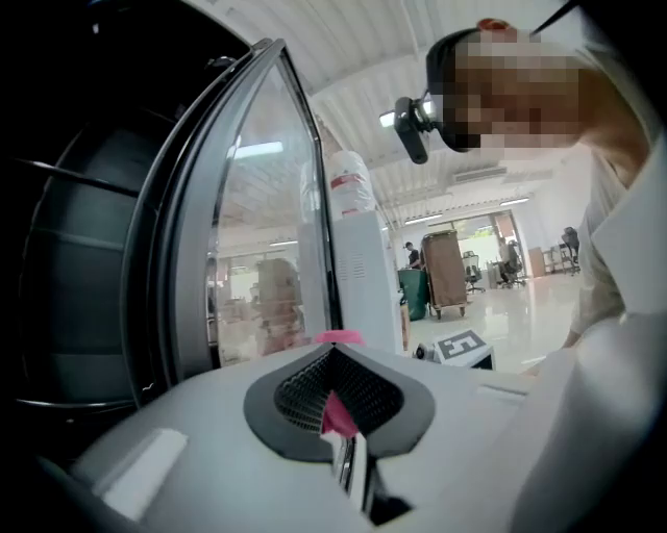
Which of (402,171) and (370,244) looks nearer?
(370,244)

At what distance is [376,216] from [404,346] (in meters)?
1.016

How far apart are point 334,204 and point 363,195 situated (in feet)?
0.533

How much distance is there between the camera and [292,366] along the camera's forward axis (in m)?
0.076

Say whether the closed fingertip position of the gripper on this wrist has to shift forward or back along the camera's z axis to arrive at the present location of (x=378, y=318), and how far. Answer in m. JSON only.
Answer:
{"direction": "forward", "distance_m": 0.534}

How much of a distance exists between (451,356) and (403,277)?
1852 millimetres

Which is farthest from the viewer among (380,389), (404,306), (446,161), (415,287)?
(446,161)

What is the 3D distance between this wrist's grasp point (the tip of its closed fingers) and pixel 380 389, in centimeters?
5.0

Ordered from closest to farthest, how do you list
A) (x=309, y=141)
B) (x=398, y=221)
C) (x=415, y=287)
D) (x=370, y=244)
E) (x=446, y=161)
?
(x=309, y=141)
(x=370, y=244)
(x=415, y=287)
(x=446, y=161)
(x=398, y=221)

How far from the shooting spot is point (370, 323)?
65.4 cm

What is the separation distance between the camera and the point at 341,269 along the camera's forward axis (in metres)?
0.716

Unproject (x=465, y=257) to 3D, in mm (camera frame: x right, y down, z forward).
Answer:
(3568, -192, 3567)

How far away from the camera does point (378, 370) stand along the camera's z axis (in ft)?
0.228

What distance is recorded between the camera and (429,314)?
2.039 meters

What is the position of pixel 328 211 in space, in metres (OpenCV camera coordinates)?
(-0.017, -0.149, 0.428)

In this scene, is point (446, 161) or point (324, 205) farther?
point (446, 161)

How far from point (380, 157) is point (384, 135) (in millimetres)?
530

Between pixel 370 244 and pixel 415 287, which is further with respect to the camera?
pixel 415 287

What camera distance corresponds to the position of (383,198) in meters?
3.960

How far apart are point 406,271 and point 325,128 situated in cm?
201.6

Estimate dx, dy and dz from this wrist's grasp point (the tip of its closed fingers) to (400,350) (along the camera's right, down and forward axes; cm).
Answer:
(32.5, 38.0, 59.1)

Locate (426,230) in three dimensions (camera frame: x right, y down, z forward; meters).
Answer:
(2.846, -1.058, 4.397)

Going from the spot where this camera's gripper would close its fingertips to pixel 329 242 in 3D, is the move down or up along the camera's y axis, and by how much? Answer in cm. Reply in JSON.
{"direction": "up", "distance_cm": 11.3}

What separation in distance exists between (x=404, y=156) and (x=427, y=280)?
233.2cm

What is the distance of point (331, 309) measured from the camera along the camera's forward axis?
37.3 cm

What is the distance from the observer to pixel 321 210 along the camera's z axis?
41.6 cm

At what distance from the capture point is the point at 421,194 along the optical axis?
363.9cm
